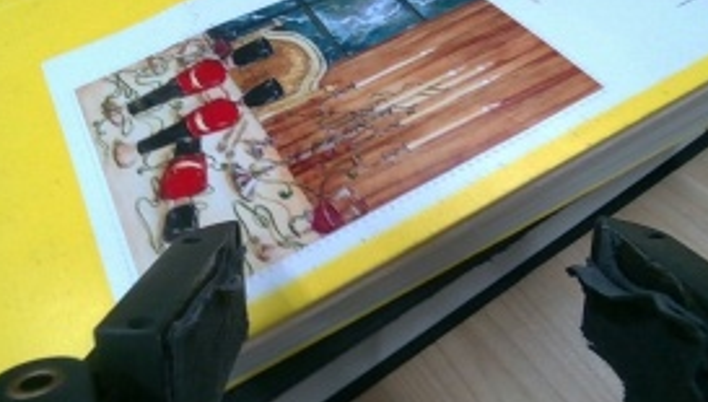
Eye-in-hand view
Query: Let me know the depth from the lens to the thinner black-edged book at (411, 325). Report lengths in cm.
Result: approximately 16.0cm
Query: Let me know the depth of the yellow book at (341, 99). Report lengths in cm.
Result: approximately 15.6cm
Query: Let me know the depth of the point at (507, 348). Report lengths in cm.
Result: approximately 15.9cm
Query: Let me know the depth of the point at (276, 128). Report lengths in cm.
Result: approximately 15.3cm
